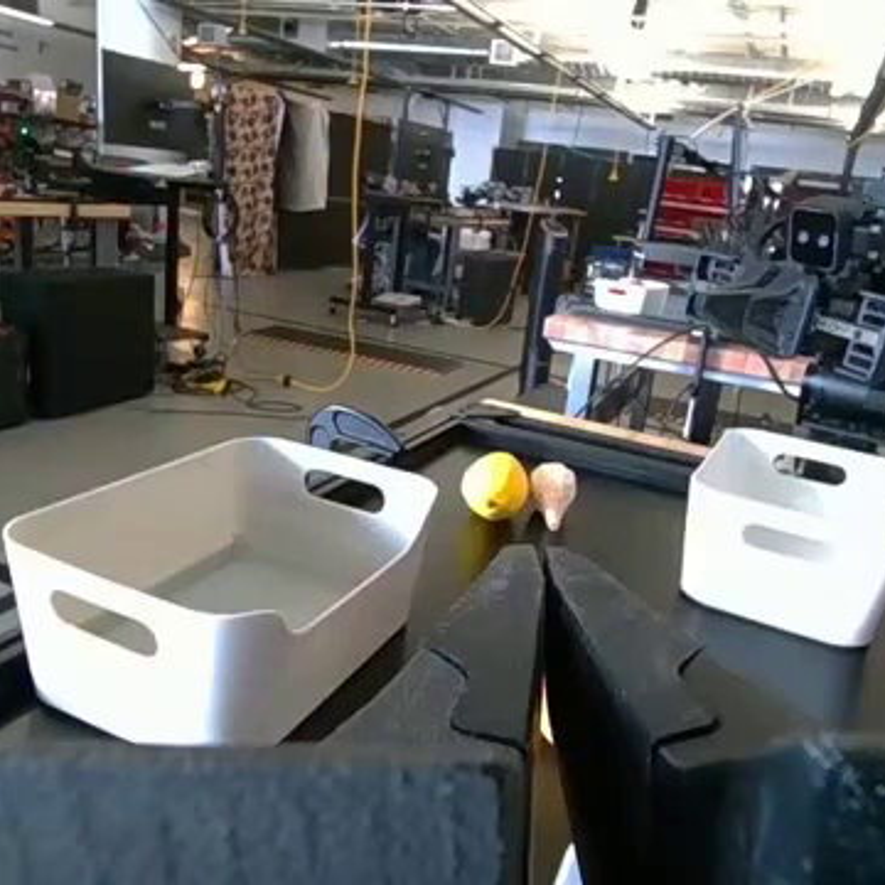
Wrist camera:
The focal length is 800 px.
Seen from the camera, the basket near column 795, row 544 lies at a depth of 49.2 cm.
Seen from the camera, the lemon near column 495, row 487 lies at a depth of 61.3 cm.
A grasp on the lemon near column 495, row 487 requires a jaw opening of about 5.3 cm.
As the crow flies, the basket near column 795, row 544 to the lemon near column 495, row 487 is 22.1 cm.
